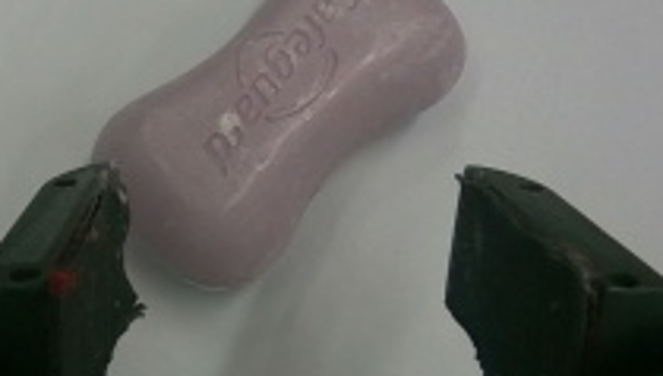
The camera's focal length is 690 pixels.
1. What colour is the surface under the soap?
The surface is a pale greyish white.
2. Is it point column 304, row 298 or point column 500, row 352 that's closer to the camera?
point column 500, row 352
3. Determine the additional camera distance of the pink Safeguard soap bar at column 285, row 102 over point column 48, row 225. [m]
0.068
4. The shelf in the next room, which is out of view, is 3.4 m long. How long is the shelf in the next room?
The shelf in the next room is 3.4 m long.
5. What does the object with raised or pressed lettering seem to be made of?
It seems to be made of solid soap.
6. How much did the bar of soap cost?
Can't tell from the photo.
